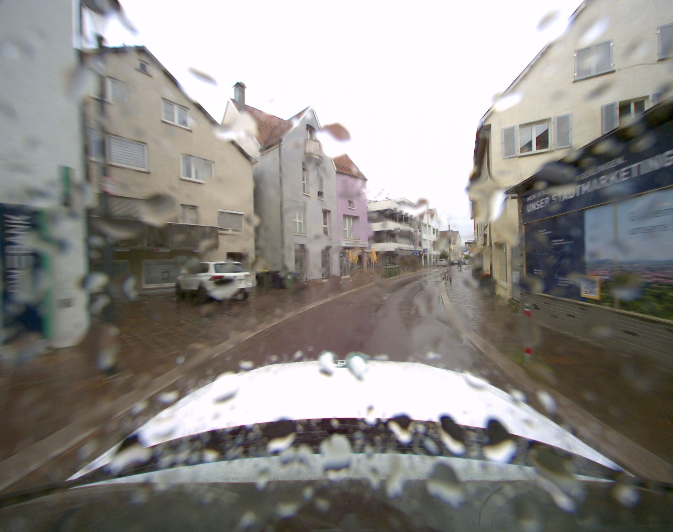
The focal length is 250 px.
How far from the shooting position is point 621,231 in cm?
411

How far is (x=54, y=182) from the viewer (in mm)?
4517

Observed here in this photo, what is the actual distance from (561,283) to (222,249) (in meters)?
15.4

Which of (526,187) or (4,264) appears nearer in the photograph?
(4,264)

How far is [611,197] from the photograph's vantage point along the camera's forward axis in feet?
13.9

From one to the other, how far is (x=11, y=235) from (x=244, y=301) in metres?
6.35

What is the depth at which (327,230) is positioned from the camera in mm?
20821

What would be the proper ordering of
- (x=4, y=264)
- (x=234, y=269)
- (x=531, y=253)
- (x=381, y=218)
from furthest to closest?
(x=381, y=218) > (x=234, y=269) > (x=531, y=253) > (x=4, y=264)

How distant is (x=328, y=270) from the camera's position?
20366 millimetres

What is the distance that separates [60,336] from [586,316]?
9.79 metres

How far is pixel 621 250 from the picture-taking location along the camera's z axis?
411 centimetres

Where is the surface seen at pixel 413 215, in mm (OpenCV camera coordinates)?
(15170, -10086, 52746)

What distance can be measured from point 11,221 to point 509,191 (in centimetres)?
1062

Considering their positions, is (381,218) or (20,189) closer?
(20,189)

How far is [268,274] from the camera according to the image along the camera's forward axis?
53.0 ft

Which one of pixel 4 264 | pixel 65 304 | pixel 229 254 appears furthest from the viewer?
pixel 229 254

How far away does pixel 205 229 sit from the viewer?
12647 millimetres

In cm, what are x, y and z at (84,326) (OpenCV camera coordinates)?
(-484, 115, 474)

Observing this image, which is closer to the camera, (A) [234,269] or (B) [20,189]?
(B) [20,189]

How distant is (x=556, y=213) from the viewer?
556 cm

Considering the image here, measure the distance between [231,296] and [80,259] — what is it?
504 cm

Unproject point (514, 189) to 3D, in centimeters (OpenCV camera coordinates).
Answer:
(486, -206, 705)

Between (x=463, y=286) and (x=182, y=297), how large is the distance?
1510 centimetres
